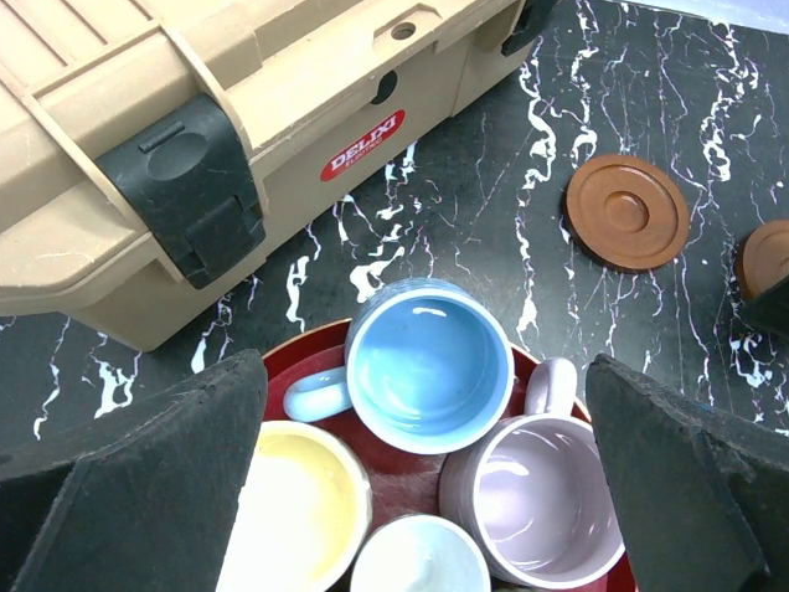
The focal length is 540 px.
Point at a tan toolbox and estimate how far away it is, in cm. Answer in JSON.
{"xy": [151, 127], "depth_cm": 20.2}
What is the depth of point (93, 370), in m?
0.361
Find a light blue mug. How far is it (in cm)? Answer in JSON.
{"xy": [422, 380], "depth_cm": 35.6}
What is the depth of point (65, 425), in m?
0.347
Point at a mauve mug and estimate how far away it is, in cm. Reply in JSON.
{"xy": [525, 493], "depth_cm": 35.0}
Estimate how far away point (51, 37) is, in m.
0.190
